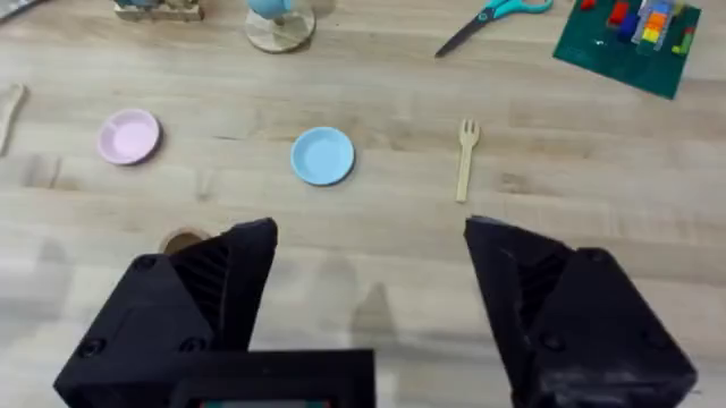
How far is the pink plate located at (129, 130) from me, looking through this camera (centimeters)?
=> 54.4 cm
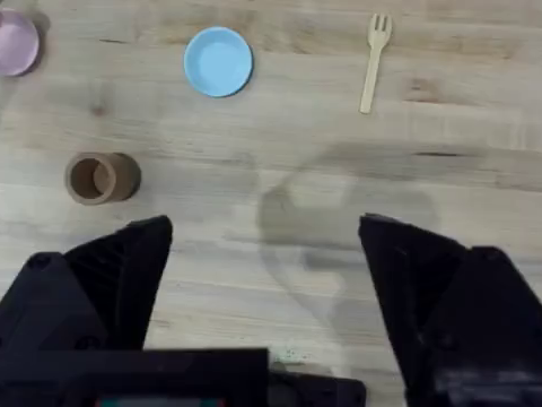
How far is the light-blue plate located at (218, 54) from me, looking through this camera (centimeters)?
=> 48.2 cm
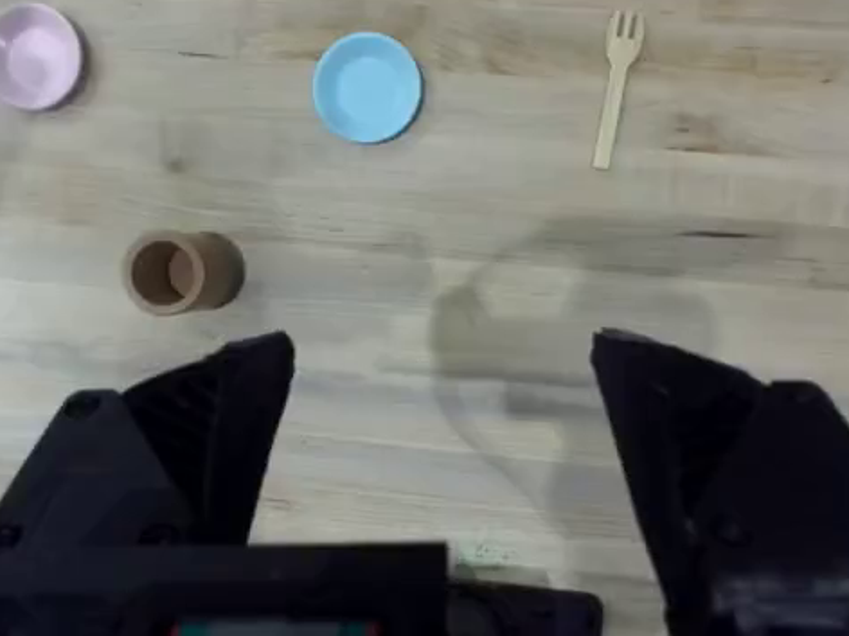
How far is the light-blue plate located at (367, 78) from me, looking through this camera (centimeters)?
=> 48.1 cm
